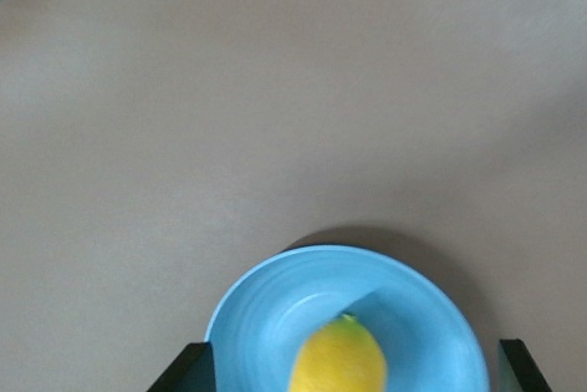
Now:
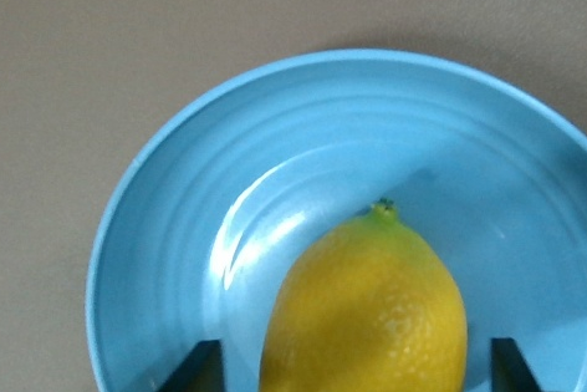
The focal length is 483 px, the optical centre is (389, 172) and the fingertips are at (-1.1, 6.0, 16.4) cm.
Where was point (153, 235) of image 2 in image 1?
[234, 320]
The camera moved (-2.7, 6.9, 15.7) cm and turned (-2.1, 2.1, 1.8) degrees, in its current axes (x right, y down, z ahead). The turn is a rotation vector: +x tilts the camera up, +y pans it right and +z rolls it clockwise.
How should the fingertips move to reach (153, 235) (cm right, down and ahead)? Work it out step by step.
Match in image 1: (234, 320)
Lens distortion: small
With the camera's turn undone = (234, 320) rotated by (2.1, -2.1, -1.8) degrees = (221, 308)
Shift in y = 308 - 235 = 73 px
Pixels from centre = 308 - 172 = 136 px
Depth = (focal length * move down - pixels from centre * move ahead) / shift = (483 * 6.9 - 136 * 15.7) / 73 = (3332.7 - 2135.2) / 73 = 1197.5 / 73 = 16.4 cm
Right of the camera = (x - centre x) * depth / focal length = (153 - 389) * 16.4 / 483 = -8.0 cm
Down from the camera = (y - centre y) * depth / focal length = (235 - 172) * 16.4 / 483 = 2.1 cm
From the fingertips = (right, down, depth) - fingertips = (-8.0, 2.1, 16.4) - (-1.1, 6.0, 16.4) = (-6.9, -3.9, 0.0) cm
Would closing now pinch that exact spot? no
